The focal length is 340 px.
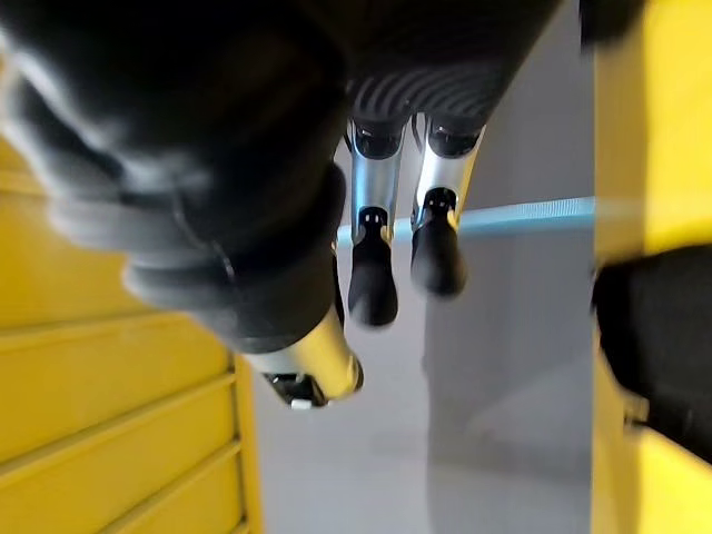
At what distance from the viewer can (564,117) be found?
0.729 metres

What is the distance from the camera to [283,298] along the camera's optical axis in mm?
83

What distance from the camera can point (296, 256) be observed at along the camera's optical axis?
76 millimetres

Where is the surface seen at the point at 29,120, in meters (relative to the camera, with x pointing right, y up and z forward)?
(-0.045, 0.023, 0.046)

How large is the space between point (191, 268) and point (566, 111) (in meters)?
0.906

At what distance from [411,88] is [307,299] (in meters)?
0.053

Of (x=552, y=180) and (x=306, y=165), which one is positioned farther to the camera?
(x=552, y=180)

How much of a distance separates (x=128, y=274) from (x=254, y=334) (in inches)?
1.28

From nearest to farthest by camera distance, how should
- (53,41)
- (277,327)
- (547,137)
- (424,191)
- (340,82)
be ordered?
(53,41) < (340,82) < (277,327) < (424,191) < (547,137)

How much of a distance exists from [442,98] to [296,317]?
62 mm

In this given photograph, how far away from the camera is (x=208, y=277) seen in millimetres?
73

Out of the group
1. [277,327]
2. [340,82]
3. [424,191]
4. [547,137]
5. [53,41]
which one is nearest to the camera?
[53,41]

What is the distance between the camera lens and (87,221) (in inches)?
2.30

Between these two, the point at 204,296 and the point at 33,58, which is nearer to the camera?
the point at 33,58

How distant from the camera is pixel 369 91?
0.069m

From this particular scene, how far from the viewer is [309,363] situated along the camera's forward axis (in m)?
0.100

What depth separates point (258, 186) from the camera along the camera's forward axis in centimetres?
6.1

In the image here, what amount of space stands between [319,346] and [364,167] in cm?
7.1

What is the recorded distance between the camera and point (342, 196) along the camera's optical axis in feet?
0.251

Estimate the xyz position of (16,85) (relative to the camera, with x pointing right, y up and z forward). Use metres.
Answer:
(-0.045, 0.027, 0.044)

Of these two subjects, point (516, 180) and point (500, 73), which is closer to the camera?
point (500, 73)

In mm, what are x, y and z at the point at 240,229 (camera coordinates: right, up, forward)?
(-21, 10, 66)

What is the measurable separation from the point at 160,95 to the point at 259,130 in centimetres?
1.5
